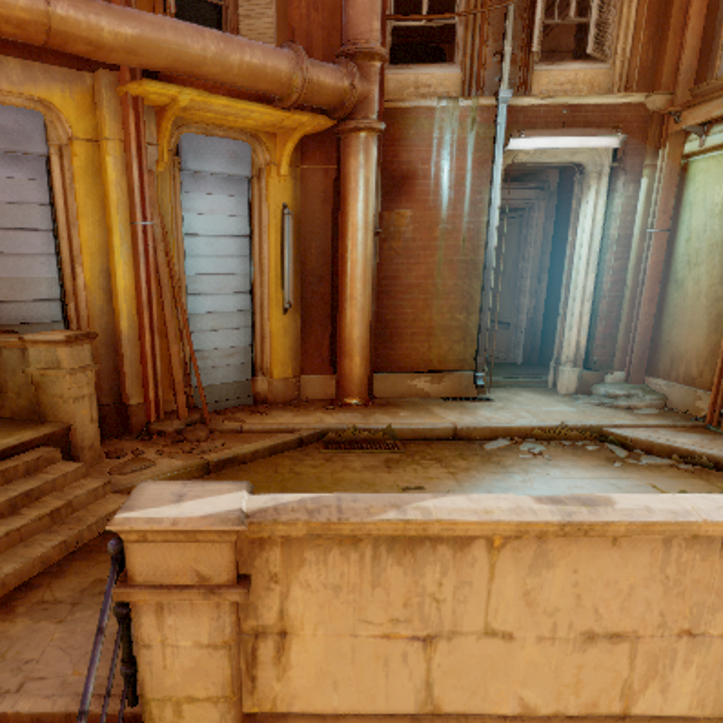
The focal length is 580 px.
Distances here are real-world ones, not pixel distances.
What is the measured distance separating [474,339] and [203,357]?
451cm

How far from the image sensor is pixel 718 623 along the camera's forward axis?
3.04m

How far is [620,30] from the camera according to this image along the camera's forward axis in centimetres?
1013

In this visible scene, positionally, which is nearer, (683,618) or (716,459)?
(683,618)

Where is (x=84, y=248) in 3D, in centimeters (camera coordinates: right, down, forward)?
(-347, -139, 710)

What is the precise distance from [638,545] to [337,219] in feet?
25.1

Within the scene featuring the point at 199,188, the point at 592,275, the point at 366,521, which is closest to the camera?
the point at 366,521

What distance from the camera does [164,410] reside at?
778 centimetres

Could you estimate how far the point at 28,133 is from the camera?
21.9 ft

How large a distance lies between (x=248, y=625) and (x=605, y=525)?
1788 mm

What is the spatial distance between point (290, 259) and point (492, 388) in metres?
4.49

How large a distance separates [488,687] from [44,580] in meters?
3.27

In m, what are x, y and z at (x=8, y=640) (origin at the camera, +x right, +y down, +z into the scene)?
(-2.27, 1.78, 3.25)

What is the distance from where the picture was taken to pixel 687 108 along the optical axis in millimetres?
9577

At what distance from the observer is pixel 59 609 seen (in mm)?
3630

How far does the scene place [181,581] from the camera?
2.57 m

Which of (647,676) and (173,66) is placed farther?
(173,66)

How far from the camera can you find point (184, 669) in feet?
8.65

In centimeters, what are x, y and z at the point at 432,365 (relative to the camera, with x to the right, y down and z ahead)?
(113, 13, 1023)

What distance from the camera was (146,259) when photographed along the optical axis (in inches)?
289

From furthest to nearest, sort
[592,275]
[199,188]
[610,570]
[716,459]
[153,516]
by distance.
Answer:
[592,275]
[199,188]
[716,459]
[610,570]
[153,516]

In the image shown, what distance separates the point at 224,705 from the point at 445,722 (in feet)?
3.85
